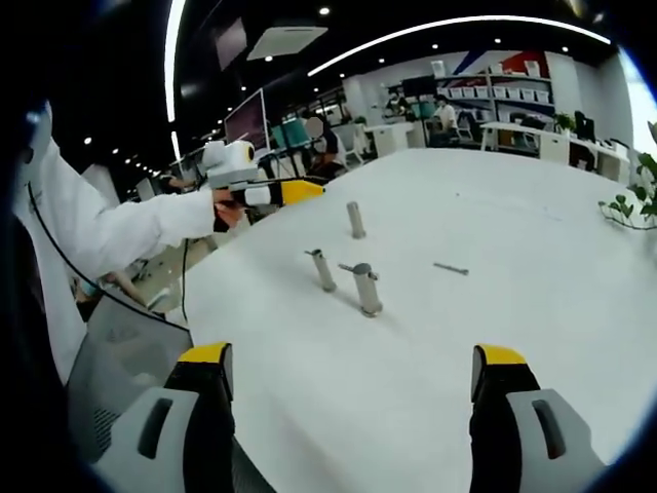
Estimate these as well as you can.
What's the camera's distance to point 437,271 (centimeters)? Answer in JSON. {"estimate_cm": 27.4}
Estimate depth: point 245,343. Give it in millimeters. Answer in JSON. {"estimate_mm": 249}
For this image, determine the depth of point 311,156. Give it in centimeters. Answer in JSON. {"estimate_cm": 243.1}
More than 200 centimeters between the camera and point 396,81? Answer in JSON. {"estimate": true}
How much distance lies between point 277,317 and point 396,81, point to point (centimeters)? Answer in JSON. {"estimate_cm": 612.5}
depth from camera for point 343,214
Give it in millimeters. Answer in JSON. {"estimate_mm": 509}
